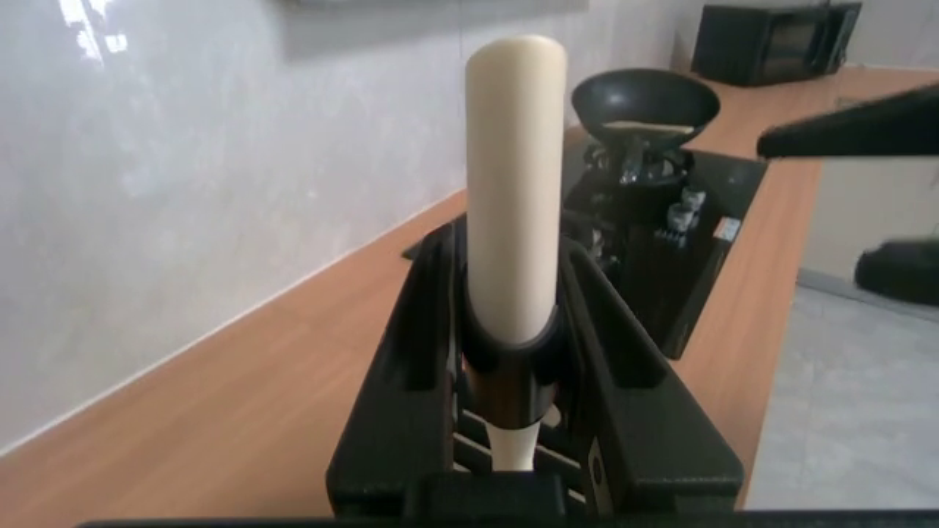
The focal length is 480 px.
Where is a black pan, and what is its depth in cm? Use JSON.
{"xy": [637, 96], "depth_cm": 100.5}
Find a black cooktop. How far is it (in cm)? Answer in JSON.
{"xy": [653, 219], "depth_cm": 74.5}
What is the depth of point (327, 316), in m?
0.643
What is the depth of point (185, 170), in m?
0.525
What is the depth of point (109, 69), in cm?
45.1
